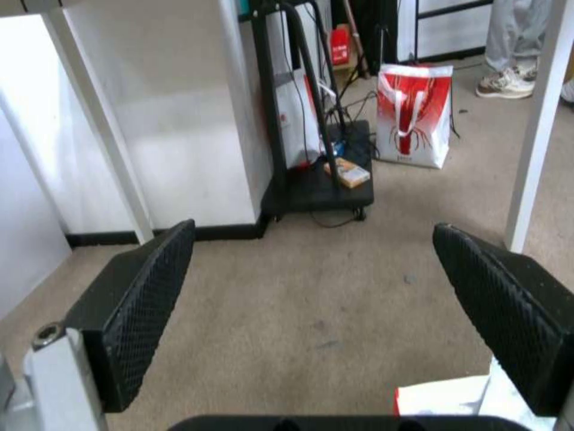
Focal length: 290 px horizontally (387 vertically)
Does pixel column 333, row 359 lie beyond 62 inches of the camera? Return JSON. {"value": false}
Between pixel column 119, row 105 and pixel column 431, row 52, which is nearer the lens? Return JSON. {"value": "pixel column 119, row 105"}
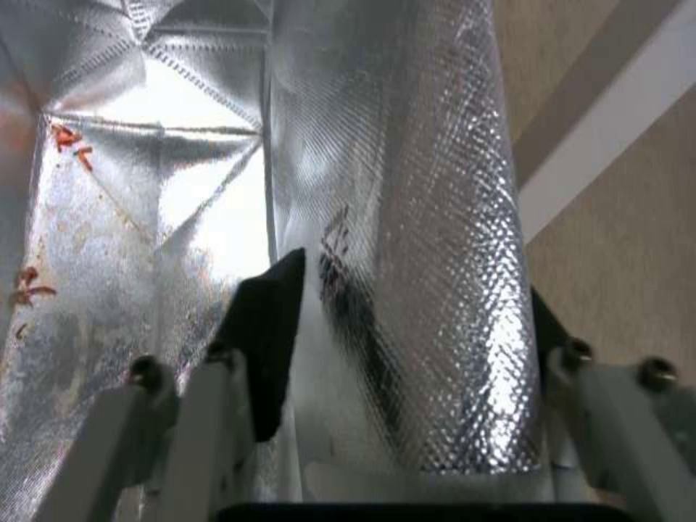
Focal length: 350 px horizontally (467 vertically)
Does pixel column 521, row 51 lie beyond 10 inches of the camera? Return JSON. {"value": true}
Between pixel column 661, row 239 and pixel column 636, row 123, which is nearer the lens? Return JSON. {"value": "pixel column 636, row 123"}
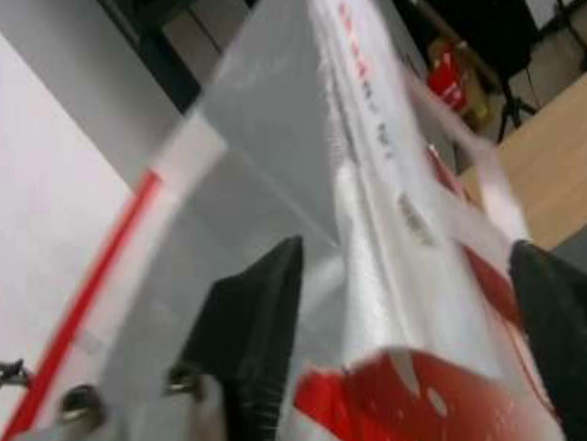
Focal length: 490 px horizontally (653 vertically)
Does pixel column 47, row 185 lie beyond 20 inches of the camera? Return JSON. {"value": true}
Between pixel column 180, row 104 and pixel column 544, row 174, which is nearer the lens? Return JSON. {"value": "pixel column 544, row 174"}
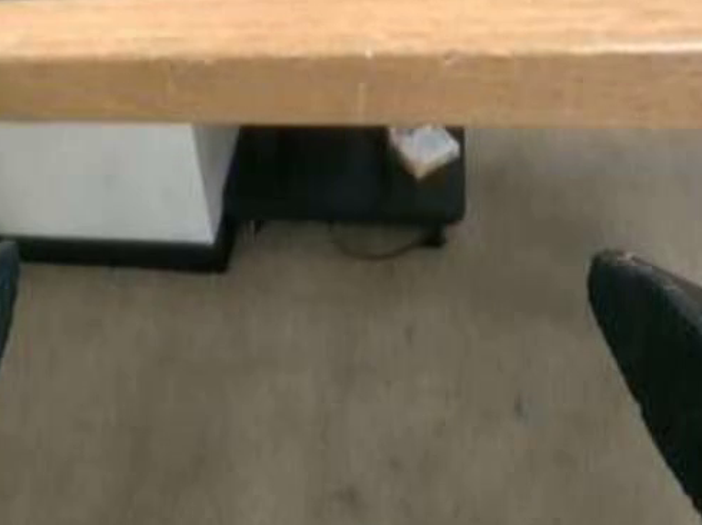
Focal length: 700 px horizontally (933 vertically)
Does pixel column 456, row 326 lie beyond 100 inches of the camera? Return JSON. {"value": false}
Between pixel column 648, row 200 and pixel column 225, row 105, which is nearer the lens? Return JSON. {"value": "pixel column 225, row 105"}
